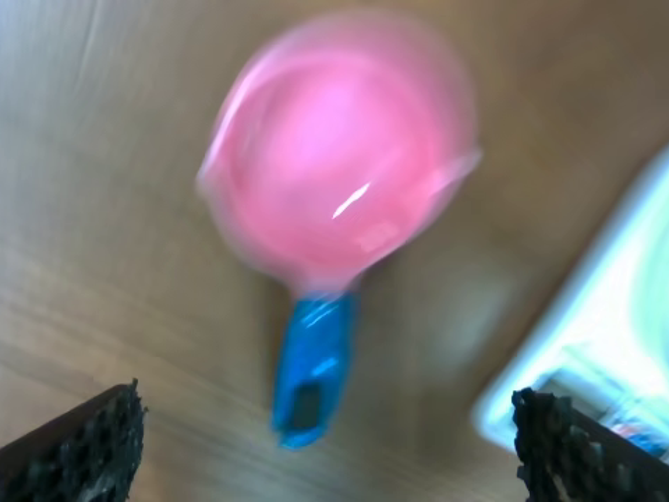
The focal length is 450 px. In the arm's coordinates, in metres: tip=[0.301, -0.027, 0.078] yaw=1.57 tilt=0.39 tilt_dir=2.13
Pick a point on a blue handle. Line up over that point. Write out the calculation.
Blue handle: at (315, 356)
Where the gripper would land: (260, 281)
Error right in the image ≈ 0.016 m
Error up in the image ≈ -0.023 m
Image right, in the arm's axes = (cos(yaw), sin(yaw)) = (cos(1.57), sin(1.57)) = (0.001, 1.000)
Image up, in the arm's axes = (-sin(yaw), cos(yaw)) = (-1.000, 0.001)
Move = error right × image right + error up × image up = 0.016 × (0.001, 1.000) + (-0.023) × (-1.000, 0.001) = (0.023, 0.016) m
Goal = tip + move = (0.301, -0.027) + (0.023, 0.016) = (0.324, -0.011) m
Distance to move = √(0.023² + 0.016²) = 0.028 m
Lined up already (within 0.02 m)? 0.028 ≥ 0.02, so no
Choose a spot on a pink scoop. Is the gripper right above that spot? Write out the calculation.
Pink scoop: at (343, 152)
Where the gripper would land: (260, 281)
Error right in the image ≈ 0.030 m
Error up in the image ≈ 0.050 m
Image right, in the arm's axes = (cos(yaw), sin(yaw)) = (cos(1.57), sin(1.57)) = (0.001, 1.000)
Image up, in the arm's axes = (-sin(yaw), cos(yaw)) = (-1.000, 0.001)
Move = error right × image right + error up × image up = 0.030 × (0.001, 1.000) + 0.050 × (-1.000, 0.001) = (-0.050, 0.030) m
Goal = tip + move = (0.301, -0.027) + (-0.050, 0.030) = (0.251, 0.003) m
Distance to move = √((-0.050)² + 0.030²) = 0.058 m
Lined up (within 0.02 m)? 0.058 ≥ 0.02, so no
